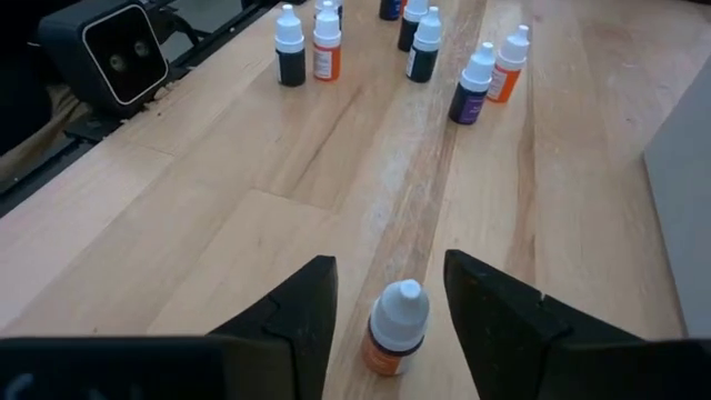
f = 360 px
Prompt: The point at (657, 166) — depth in mm? Just the number.
Response: 203

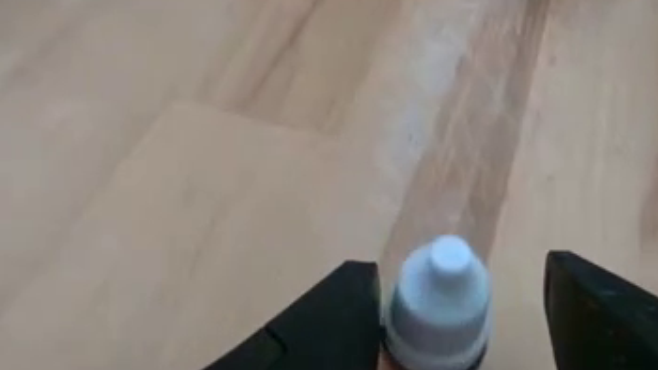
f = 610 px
Prompt: The point at (433, 258) — depth in mm? Just the number.
Response: 89

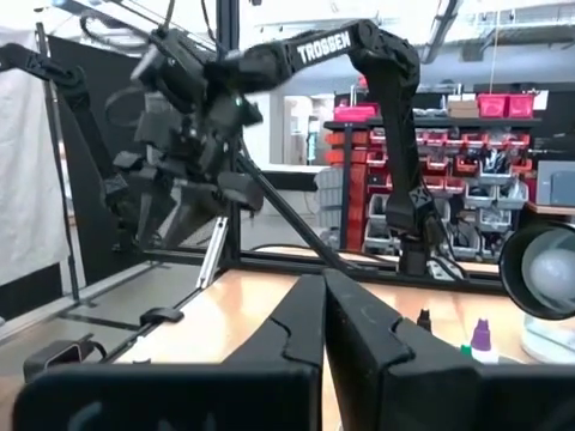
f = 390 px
Prompt: The point at (520, 25) — depth in mm? Just the number.
Response: 3980

